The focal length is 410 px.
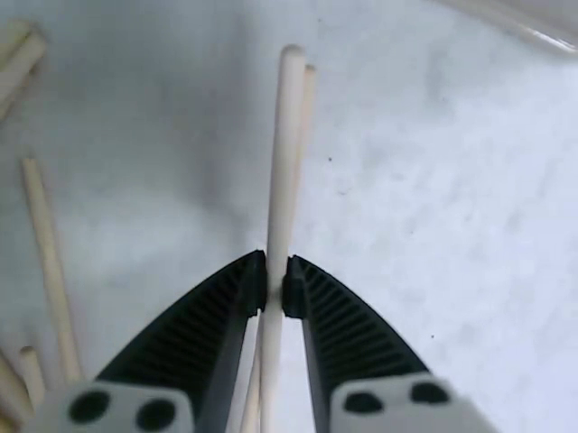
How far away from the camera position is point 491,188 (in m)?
0.14

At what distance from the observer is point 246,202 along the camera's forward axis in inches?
5.68

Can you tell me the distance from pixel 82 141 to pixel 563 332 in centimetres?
18.6

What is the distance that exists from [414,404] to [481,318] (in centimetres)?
9.4

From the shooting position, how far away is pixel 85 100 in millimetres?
138

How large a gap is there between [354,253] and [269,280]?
1.39 inches

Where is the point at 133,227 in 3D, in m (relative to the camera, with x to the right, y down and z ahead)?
(-0.054, 0.006, 0.147)

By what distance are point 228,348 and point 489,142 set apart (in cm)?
10.7

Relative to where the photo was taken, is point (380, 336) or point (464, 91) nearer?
point (380, 336)

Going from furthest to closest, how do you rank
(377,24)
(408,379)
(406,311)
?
(406,311) > (377,24) > (408,379)

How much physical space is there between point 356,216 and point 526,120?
6.3 cm

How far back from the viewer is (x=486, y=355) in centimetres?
15.5

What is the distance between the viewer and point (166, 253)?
149 mm

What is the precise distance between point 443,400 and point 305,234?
0.08 meters

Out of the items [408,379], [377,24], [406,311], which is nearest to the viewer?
[408,379]

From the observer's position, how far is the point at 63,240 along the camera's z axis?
0.15 meters

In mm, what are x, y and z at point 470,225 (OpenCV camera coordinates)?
(65, 5, 144)

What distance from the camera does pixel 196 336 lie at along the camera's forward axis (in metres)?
0.09

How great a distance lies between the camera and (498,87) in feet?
0.44

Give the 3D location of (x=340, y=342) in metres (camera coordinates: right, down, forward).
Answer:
(0.013, 0.030, 0.093)

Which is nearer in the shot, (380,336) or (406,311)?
(380,336)

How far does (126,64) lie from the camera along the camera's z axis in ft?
0.44

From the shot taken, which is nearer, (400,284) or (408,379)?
(408,379)
